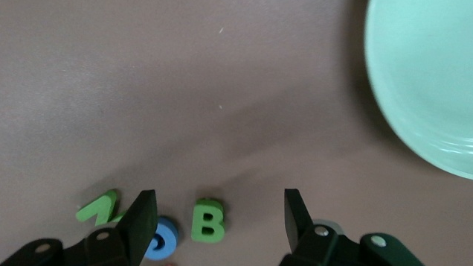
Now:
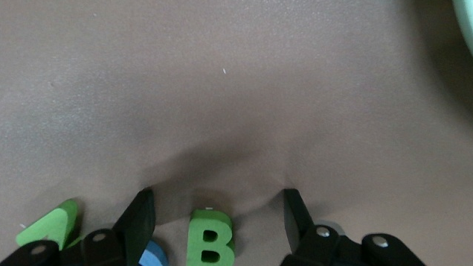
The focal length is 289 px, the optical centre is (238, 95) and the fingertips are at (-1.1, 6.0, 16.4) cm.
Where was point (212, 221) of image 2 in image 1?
[209, 207]
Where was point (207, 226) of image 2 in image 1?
[205, 211]
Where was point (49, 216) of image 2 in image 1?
[98, 200]
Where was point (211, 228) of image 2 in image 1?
[208, 212]
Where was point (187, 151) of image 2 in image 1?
[192, 154]
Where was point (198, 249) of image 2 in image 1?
[199, 226]
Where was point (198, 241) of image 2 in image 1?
[199, 220]
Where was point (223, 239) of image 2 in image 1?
[216, 219]
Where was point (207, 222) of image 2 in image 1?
[206, 207]
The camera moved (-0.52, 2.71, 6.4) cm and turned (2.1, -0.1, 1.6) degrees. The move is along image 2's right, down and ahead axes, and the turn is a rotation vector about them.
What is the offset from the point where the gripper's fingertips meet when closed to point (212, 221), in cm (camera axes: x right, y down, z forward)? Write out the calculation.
Same point in image 1: (209, 207)
Lens distortion: small
Without the rotation = (209, 207) rotated by (-2.1, 0.1, -1.6) degrees = (212, 220)
Shift in y = 220 - 221 = -1 px, too small to triangulate
Estimated depth ~ 14.5 cm
Right of the camera = (x - centre x) * depth / focal length = (212 - 238) * 14.5 / 289 = -1.3 cm
Down from the camera = (y - centre y) * depth / focal length = (221 - 95) * 14.5 / 289 = 6.3 cm
Offset = (right, down, depth) - fingertips = (-1.3, 6.3, 14.5) - (-1.1, 6.0, 16.4) = (-0.2, 0.3, -1.9) cm
Between the fingers? yes
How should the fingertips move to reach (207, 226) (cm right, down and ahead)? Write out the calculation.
Same point in image 1: (205, 211)
Lens distortion: small
Without the rotation = (205, 211) rotated by (-2.1, 0.1, -1.6) degrees = (208, 224)
Shift in y = 224 - 226 = -2 px, too small to triangulate
Estimated depth ~ 14.5 cm
Right of the camera = (x - centre x) * depth / focal length = (207 - 238) * 14.5 / 289 = -1.6 cm
Down from the camera = (y - centre y) * depth / focal length = (226 - 95) * 14.5 / 289 = 6.6 cm
Offset = (right, down, depth) - fingertips = (-1.6, 6.6, 14.5) - (-1.1, 6.0, 16.4) = (-0.5, 0.6, -1.9) cm
Between the fingers? yes
